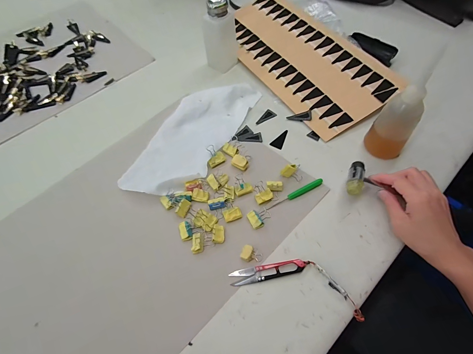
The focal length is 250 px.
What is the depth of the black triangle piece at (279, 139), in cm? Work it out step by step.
Edges: (286, 130), (279, 149)
Physical size ≈ 4.0 cm
Size in the image = √((286 - 279)² + (149 - 130)²) = 20 px
Depth = focal length × physical size / size in the image = 250 × 4.0 / 20 = 50.0 cm
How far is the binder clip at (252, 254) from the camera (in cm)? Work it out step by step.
Edges: (239, 255), (261, 255)
Physical size ≈ 3.2 cm
Size in the image = 261 - 239 = 22 px
Depth = focal length × physical size / size in the image = 250 × 3.2 / 22 = 36.4 cm
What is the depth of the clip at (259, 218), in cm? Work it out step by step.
Edges: (246, 217), (269, 217)
Physical size ≈ 3.6 cm
Size in the image = 269 - 246 = 23 px
Depth = focal length × physical size / size in the image = 250 × 3.6 / 23 = 39.1 cm
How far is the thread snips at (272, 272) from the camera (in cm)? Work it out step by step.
Edges: (231, 278), (306, 261)
Physical size ≈ 10.9 cm
Size in the image = √((306 - 231)² + (278 - 261)²) = 77 px
Depth = focal length × physical size / size in the image = 250 × 10.9 / 77 = 35.4 cm
